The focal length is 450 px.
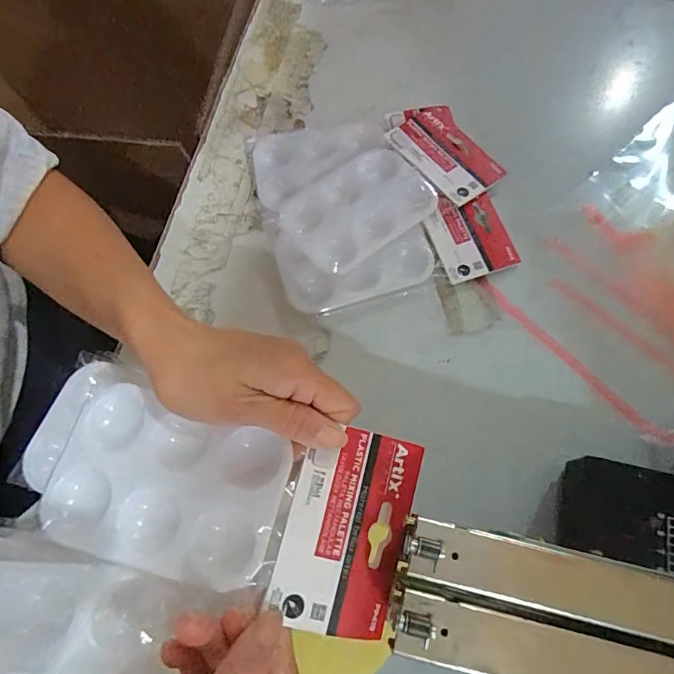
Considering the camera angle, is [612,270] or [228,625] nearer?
[228,625]

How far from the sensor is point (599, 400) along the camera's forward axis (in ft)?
1.08

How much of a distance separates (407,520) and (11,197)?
11.73 inches

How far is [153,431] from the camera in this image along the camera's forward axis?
25.6cm

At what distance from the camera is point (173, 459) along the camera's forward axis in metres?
0.25

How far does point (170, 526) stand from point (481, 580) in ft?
0.51

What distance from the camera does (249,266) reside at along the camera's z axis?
38.9cm

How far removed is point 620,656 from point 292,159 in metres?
0.41

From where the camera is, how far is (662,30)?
493 millimetres

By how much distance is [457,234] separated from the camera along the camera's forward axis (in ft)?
1.24

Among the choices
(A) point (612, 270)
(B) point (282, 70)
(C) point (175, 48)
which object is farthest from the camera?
(C) point (175, 48)

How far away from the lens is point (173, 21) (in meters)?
0.77

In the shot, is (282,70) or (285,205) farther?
(282,70)

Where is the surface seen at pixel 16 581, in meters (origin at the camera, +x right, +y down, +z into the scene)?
(-0.155, 0.119, 0.230)

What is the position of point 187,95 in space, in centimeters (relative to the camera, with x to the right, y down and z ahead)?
(-27.2, -44.4, 84.7)

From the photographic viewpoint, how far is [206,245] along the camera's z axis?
401 millimetres

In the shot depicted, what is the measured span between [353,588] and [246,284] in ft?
0.81

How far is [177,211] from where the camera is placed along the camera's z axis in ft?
1.38

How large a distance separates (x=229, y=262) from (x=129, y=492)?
20.9 centimetres

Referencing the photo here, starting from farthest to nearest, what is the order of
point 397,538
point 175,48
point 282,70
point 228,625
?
point 175,48 → point 282,70 → point 397,538 → point 228,625

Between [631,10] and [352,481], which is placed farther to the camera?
[631,10]

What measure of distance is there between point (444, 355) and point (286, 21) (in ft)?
1.34

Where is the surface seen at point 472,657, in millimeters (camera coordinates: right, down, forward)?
(58, 136, 185)
